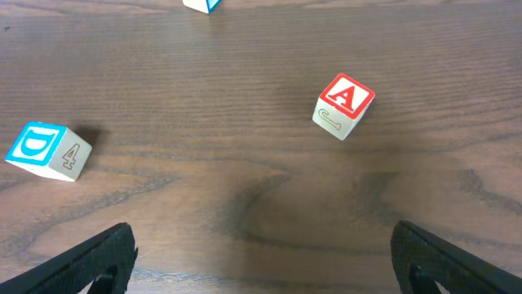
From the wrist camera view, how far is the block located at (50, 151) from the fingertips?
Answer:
About 15.6 cm.
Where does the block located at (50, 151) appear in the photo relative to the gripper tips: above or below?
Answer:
Above.
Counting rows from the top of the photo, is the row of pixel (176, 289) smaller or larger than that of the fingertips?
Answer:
Larger.
